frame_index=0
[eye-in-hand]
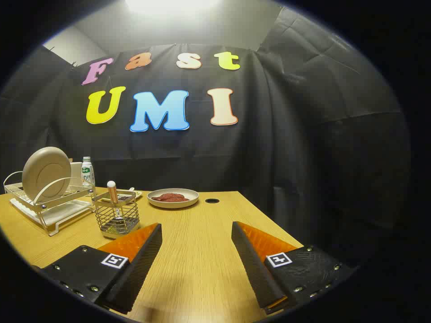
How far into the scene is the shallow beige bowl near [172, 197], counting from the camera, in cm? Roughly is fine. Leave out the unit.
52

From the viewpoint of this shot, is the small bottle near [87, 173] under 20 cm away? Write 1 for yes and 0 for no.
0

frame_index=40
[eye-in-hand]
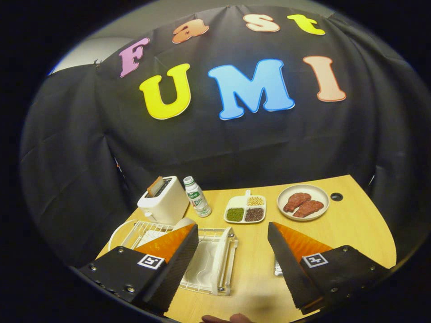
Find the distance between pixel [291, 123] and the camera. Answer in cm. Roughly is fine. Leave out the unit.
58

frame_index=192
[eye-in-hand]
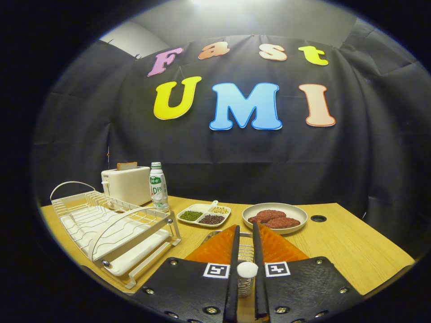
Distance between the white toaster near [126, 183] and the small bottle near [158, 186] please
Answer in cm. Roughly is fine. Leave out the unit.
12

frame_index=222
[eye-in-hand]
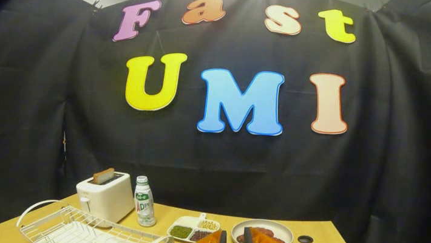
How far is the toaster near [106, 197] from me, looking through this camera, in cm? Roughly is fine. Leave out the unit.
51

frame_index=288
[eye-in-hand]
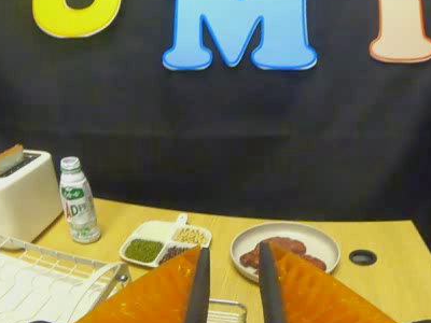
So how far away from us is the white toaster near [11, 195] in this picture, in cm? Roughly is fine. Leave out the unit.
57

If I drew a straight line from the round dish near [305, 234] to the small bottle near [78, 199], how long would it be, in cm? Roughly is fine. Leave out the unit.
45

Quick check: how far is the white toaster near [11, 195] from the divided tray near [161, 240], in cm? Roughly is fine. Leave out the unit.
31

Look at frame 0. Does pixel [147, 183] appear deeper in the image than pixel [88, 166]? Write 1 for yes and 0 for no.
1

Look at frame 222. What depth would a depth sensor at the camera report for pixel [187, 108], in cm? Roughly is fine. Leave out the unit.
84

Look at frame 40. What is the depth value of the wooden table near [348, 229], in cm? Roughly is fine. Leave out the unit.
26

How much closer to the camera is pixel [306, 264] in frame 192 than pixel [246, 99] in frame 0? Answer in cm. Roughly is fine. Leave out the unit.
80

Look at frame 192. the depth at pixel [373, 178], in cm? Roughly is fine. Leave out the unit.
39

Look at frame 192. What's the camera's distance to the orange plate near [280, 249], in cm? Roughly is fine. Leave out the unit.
8

